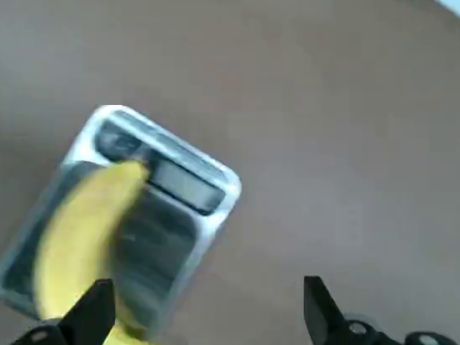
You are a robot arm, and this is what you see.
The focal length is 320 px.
The banana at (78, 240), left of the hand or right of it?
Left
What is the current distance between the fingertips and the scale at (128, 214)?
16.1 cm
How far past the fingertips, in the pointing direction, is the banana at (78, 240)?
10.3 cm
